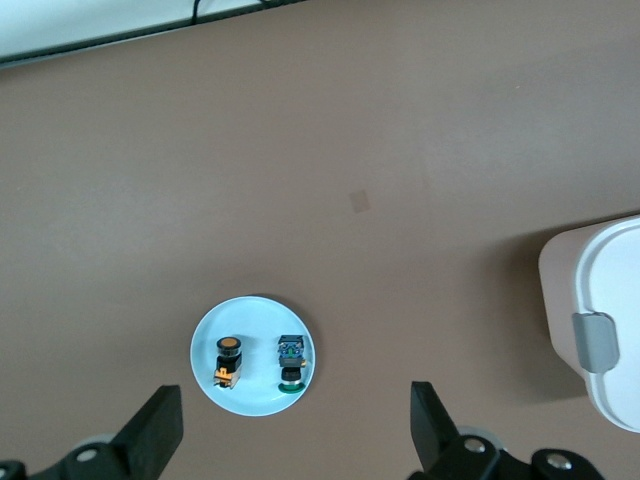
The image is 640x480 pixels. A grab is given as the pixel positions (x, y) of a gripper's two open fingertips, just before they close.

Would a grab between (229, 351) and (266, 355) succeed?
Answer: No

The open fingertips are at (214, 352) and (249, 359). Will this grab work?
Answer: Yes

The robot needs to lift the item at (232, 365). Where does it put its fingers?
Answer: [[214, 355], [249, 361]]

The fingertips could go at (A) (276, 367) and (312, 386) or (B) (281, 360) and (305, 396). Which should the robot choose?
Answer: A

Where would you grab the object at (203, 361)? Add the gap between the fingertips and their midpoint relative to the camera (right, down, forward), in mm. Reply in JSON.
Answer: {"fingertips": [[274, 367], [312, 389]], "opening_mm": 65, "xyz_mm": [-44, 200, 576]}

